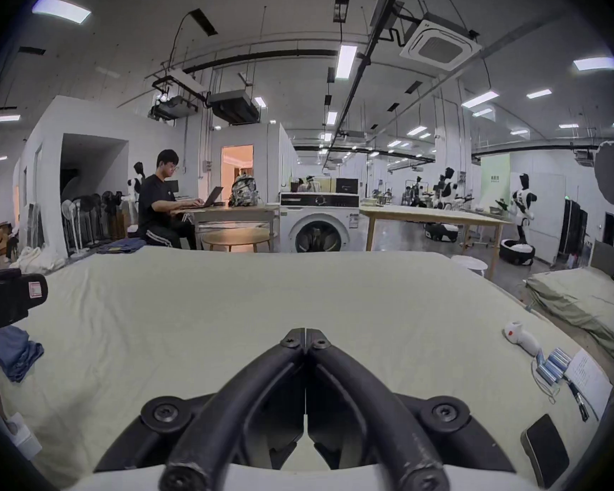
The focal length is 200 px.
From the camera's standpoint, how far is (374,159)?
24.777 ft

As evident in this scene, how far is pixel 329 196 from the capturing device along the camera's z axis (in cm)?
142.3

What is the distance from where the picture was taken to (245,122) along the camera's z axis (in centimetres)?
556.6

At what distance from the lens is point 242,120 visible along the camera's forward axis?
535.5cm

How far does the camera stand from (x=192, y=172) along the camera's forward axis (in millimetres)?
5296

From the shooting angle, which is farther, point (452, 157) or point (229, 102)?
point (452, 157)

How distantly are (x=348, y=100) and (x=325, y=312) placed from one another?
645.3 cm

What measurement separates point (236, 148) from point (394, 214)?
20.843ft

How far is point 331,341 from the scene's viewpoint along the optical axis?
1.319ft

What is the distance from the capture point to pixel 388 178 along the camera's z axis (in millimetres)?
7508

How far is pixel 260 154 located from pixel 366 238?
5559 millimetres

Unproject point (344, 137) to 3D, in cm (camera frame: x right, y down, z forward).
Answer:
(160.3, -458.4, 769.9)

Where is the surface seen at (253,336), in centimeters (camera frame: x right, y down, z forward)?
(-11.7, 20.3, 41.0)

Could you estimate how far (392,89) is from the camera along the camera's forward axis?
596.0 centimetres

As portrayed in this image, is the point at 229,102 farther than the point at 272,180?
No

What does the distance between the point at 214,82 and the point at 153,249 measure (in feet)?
21.813

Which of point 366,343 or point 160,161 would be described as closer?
point 366,343

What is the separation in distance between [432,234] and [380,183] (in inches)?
183.29

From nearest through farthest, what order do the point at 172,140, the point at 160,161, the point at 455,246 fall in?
1. the point at 160,161
2. the point at 455,246
3. the point at 172,140

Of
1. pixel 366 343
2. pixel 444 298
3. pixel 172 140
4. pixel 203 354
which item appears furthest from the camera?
pixel 172 140

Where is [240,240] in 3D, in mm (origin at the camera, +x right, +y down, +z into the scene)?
(-586, -45, 1726)

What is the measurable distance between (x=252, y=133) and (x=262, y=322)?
6717 millimetres

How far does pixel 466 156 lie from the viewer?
4.786 meters
